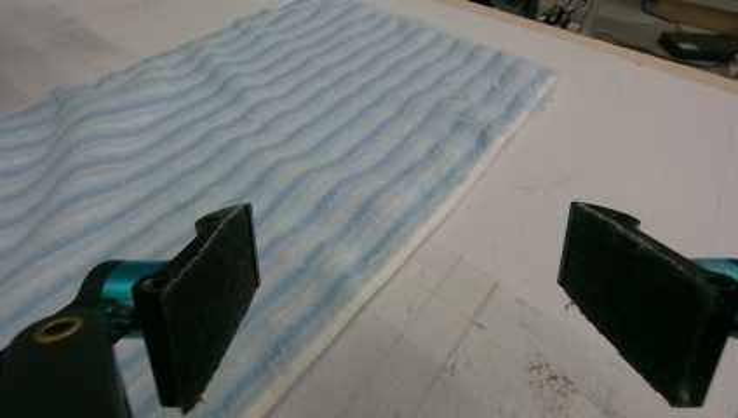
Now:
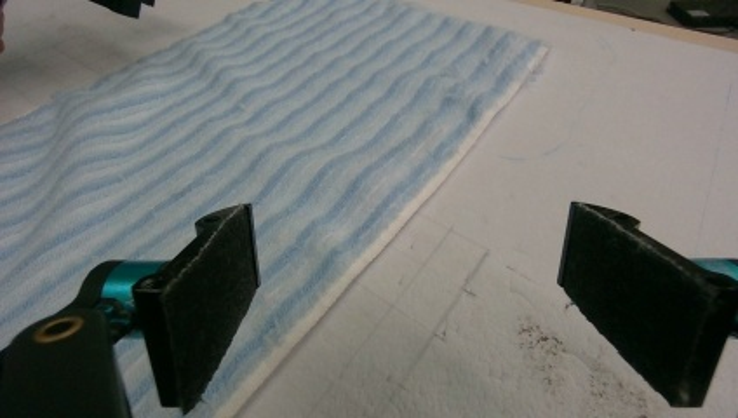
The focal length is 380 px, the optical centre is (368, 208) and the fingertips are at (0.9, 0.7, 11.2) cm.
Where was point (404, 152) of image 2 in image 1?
[414, 175]
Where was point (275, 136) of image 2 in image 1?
[284, 150]
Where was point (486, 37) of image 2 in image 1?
[496, 62]
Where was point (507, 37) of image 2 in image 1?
[517, 63]
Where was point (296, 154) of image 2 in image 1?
[306, 170]
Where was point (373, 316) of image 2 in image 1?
[381, 345]
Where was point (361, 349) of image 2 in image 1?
[368, 380]
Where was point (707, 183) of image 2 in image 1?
[712, 224]
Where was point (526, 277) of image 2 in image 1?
[535, 312]
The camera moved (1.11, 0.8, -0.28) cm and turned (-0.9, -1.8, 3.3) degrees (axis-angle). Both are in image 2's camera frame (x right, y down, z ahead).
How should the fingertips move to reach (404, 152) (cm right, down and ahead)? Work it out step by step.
Match in image 1: (414, 175)
Lens distortion: small
Corrected for the turn = (414, 175) rotated by (0.9, 1.8, -3.3) degrees = (424, 166)
Disparity in x = 424 - 404 = 20 px
Pixels from centre = 424 - 368 = 56 px
Depth = (focal length · move right - pixels from centre · move ahead) / disparity = (380 · 1.11 - 56 · (-0.28)) / 20 = (421.8 - (-15.68)) / 20 = 437.48 / 20 = 21.9 cm
Right of the camera = (x - centre x) · depth / focal length = (404 - 368) · 21.9 / 380 = 2.1 cm
Down from the camera = (y - centre y) · depth / focal length = (152 - 208) · 21.9 / 380 = -3.2 cm
Offset = (right, down, depth) - fingertips = (2.1, -3.2, 21.9) - (0.9, 0.7, 11.2) = (1.2, -3.9, 10.7) cm
Would closing now pinch that exact spot? no
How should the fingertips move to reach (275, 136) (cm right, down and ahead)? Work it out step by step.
Match in image 1: (284, 150)
Lens distortion: small
Corrected for the turn = (284, 150) rotated by (0.9, 1.8, -3.3) degrees = (293, 149)
Disparity in x = 293 - 275 = 18 px
Pixels from centre = 293 - 368 = -75 px
Depth = (focal length · move right - pixels from centre · move ahead) / disparity = (380 · 1.11 - (-75) · (-0.28)) / 18 = (421.8 - 21) / 18 = 400.8 / 18 = 22.3 cm
Right of the camera = (x - centre x) · depth / focal length = (275 - 368) · 22.3 / 380 = -5.5 cm
Down from the camera = (y - centre y) · depth / focal length = (136 - 208) · 22.3 / 380 = -4.2 cm
Offset = (right, down, depth) - fingertips = (-5.5, -4.2, 22.3) - (0.9, 0.7, 11.2) = (-6.4, -4.9, 11.1) cm
Would closing now pinch that exact spot? no
